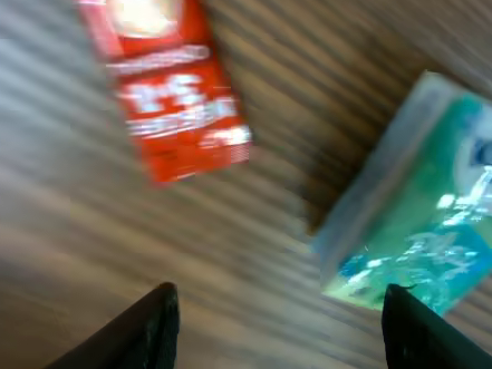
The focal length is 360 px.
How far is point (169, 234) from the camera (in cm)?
13.3
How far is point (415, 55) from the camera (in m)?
0.108
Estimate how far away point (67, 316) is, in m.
0.150
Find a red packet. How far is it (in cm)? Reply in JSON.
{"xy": [140, 2], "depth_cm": 8.8}
